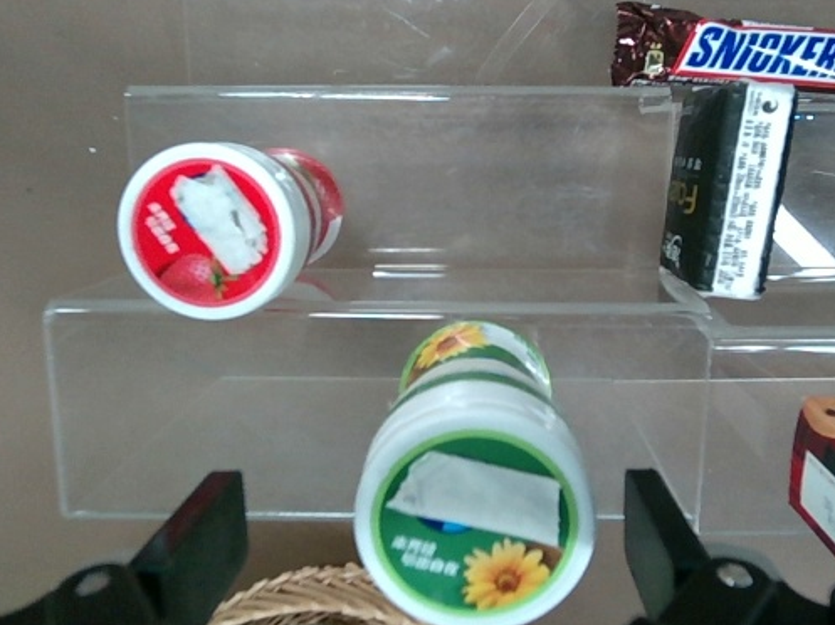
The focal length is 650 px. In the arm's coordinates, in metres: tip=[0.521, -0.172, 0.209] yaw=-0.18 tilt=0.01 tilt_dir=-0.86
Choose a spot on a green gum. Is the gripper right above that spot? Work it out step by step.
Green gum: pixel (474, 511)
Spot straight below the gripper: (437, 476)
Gap right in the picture ≈ 0.008 m
Gap up in the picture ≈ -0.002 m
Picture right, in the arm's axes = (cos(yaw), sin(yaw)) = (cos(-0.18), sin(-0.18)) = (0.984, -0.179)
Picture up, in the arm's axes = (-sin(yaw), cos(yaw)) = (0.179, 0.984)
Move = gap right × picture right + gap up × picture up = 0.008 × (0.984, -0.179) + (-0.002) × (0.179, 0.984) = (0.008, -0.003) m
New position = tip + move = (0.521, -0.172) + (0.008, -0.003) = (0.529, -0.175) m
Distance to move = √(0.008² + (-0.003)²) = 0.009 m
Lined up (within 0.02 m)? 0.009 < 0.02, so yes
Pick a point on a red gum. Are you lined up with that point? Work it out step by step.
Red gum: pixel (219, 231)
Spot straight below the gripper: (437, 476)
Gap right in the picture ≈ -0.067 m
Gap up in the picture ≈ 0.056 m
Picture right, in the arm's axes = (cos(yaw), sin(yaw)) = (cos(-0.18), sin(-0.18)) = (0.984, -0.179)
Picture up, in the arm's axes = (-sin(yaw), cos(yaw)) = (0.179, 0.984)
Move = gap right × picture right + gap up × picture up = -0.067 × (0.984, -0.179) + 0.056 × (0.179, 0.984) = (-0.056, 0.067) m
New position = tip + move = (0.521, -0.172) + (-0.056, 0.067) = (0.465, -0.105) m
Distance to move = √((-0.056)² + 0.067²) = 0.087 m
Lined up (within 0.02 m)? 0.087 ≥ 0.02, so no
